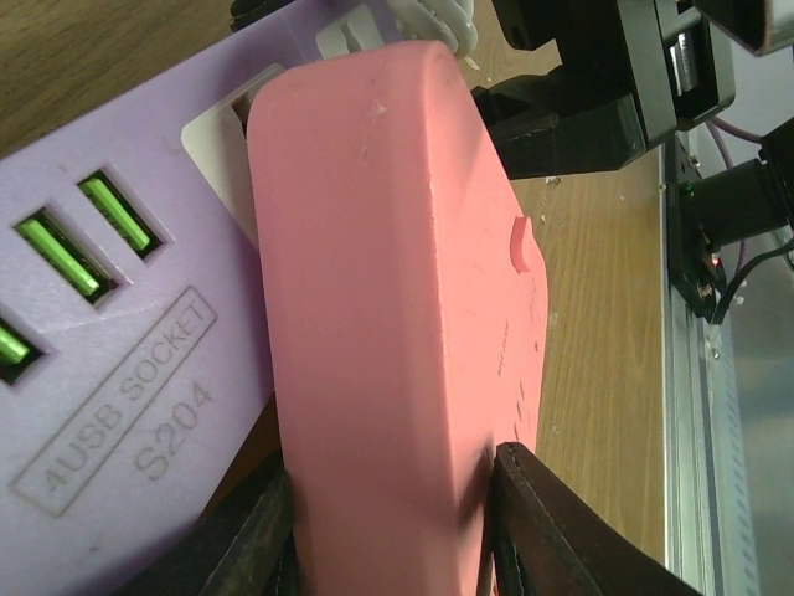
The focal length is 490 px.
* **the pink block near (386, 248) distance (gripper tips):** 0.05 m
